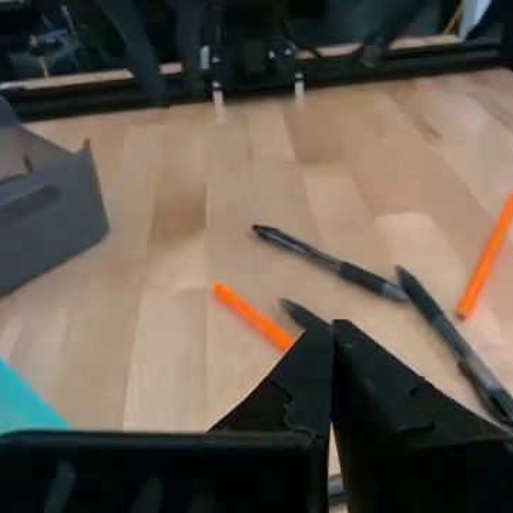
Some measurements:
If the orange pencil at (478, 280) is handed over to where the black pen at (348, 271) sits, which way does it travel in the image, left or right?
Options: left | right
left
Someone meant to say 'the left one' of the black pen at (348, 271) and the orange pencil at (478, 280), as the camera sees them, but said 'the right one' by mistake. Which did they intend, the orange pencil at (478, 280) or the black pen at (348, 271)?
Options: the black pen | the orange pencil
the black pen
